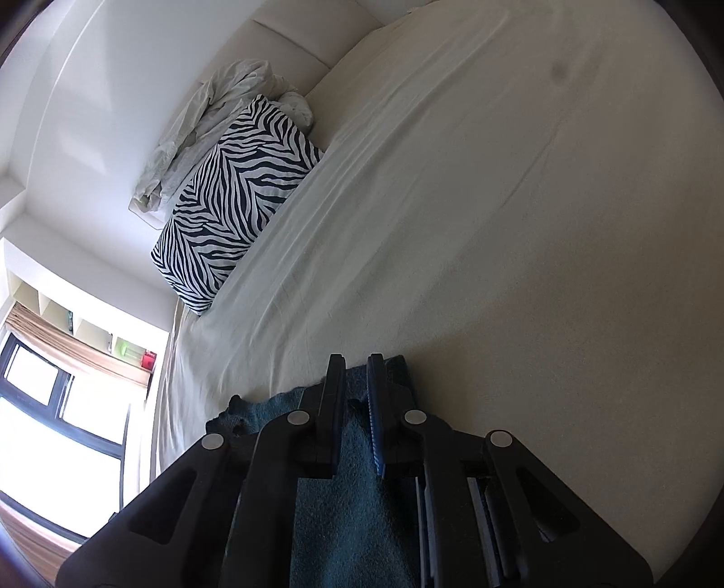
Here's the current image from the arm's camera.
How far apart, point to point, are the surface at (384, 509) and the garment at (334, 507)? 4.4 centimeters.
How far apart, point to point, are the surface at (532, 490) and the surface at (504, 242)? 13.5 centimeters.
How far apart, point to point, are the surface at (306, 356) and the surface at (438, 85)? 34.7 centimeters.
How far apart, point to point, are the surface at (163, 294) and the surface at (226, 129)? 192.8 centimeters.
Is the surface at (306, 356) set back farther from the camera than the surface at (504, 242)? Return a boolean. True
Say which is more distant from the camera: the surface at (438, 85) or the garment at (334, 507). The surface at (438, 85).
